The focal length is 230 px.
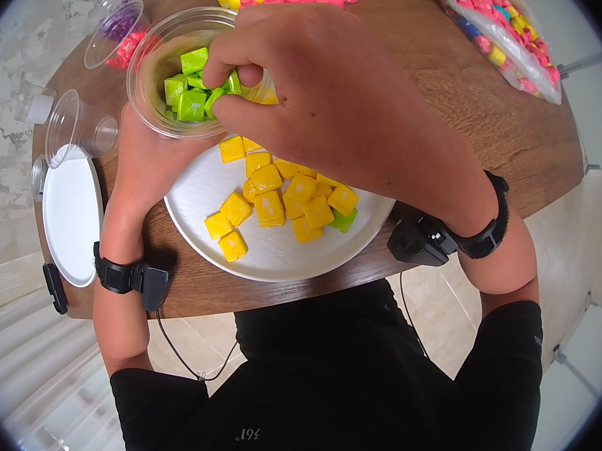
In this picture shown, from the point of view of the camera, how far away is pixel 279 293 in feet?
0.76

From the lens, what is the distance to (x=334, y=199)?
191mm

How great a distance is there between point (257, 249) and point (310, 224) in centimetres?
5.7

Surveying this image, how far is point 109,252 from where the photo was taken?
0.17 m

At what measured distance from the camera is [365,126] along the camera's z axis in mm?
79

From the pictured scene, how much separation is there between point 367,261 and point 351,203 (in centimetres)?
6.6

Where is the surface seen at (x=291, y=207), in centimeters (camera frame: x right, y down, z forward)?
(-0.8, -1.5, 20.1)

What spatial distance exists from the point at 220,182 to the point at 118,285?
6.10 inches

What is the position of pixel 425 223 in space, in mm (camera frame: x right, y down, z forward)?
(89, -1, 148)

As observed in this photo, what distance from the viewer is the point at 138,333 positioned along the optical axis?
0.728 feet

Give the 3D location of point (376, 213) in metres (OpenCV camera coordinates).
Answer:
(0.068, -0.011, 0.201)

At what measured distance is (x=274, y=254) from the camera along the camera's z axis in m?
0.21

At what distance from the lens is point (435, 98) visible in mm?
191

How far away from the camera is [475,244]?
12.7 cm

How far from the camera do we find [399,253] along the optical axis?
15.8 cm
